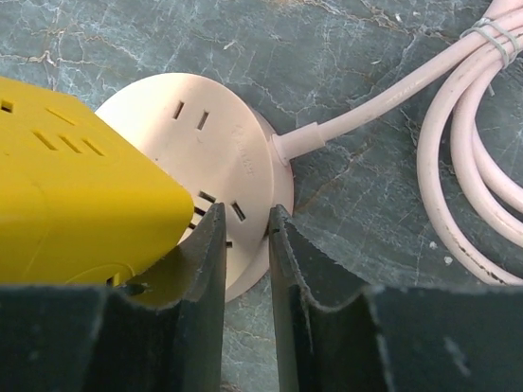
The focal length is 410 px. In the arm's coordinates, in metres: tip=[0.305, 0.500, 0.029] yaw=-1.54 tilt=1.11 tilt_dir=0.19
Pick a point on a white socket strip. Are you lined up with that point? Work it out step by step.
White socket strip: pixel (176, 113)
Where the gripper would land if it went straight down: (249, 212)
Error right in the image ≈ -0.031 m
Error up in the image ≈ 0.041 m
Image right, in the arm's axes = (cos(yaw), sin(yaw)) = (cos(-1.54), sin(-1.54)) = (0.031, -1.000)
Image up, in the arm's axes = (-sin(yaw), cos(yaw)) = (1.000, 0.031)
Move = error right × image right + error up × image up = -0.031 × (0.031, -1.000) + 0.041 × (1.000, 0.031) = (0.040, 0.032) m
Goal = tip + move = (0.305, 0.500) + (0.040, 0.032) = (0.345, 0.532) m
Length of the move = √(0.040² + 0.032²) = 0.051 m
Lined up (within 0.02 m)? 0.051 ≥ 0.02, so no
